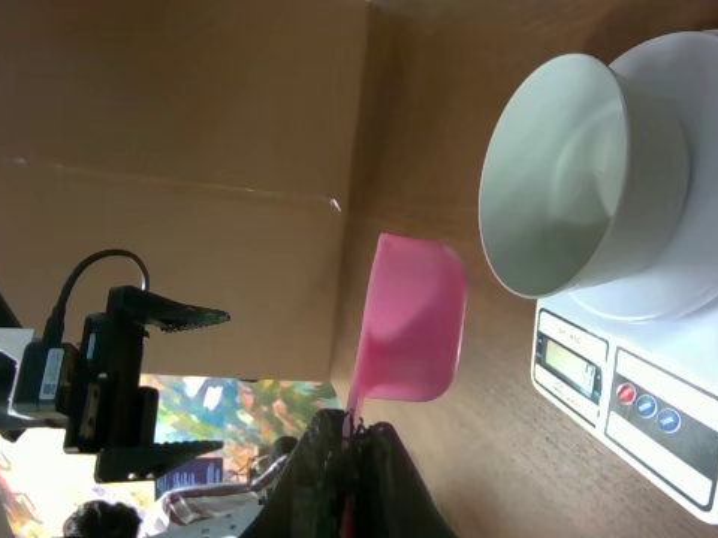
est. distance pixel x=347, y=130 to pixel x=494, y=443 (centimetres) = 75.1
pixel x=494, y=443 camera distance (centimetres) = 41.9
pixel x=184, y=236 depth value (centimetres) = 98.0
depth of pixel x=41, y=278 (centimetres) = 93.2
